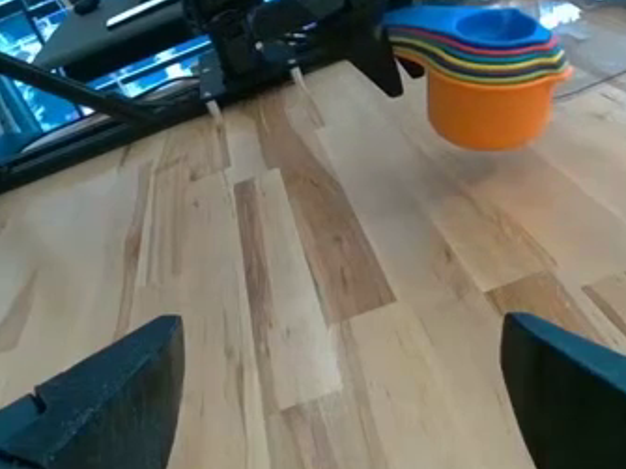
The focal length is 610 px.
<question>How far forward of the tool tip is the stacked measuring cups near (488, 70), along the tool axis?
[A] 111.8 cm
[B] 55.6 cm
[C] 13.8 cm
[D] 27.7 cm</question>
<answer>D</answer>
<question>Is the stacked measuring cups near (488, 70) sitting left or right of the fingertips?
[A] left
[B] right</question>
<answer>B</answer>
